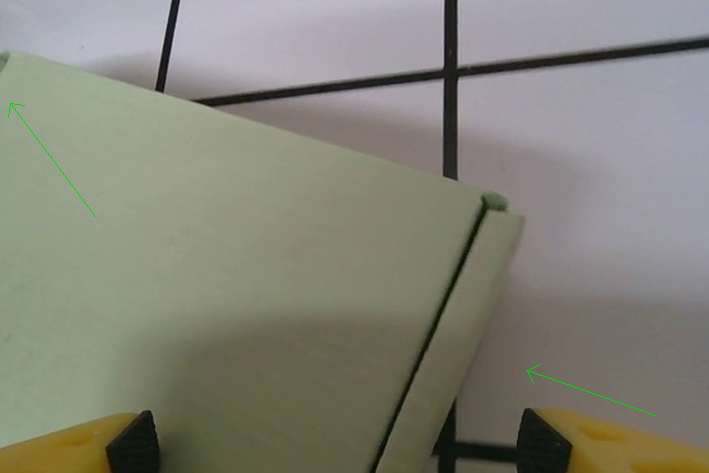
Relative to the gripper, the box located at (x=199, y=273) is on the left.
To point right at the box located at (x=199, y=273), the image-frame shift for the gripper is up.
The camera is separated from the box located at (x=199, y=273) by 109 mm.
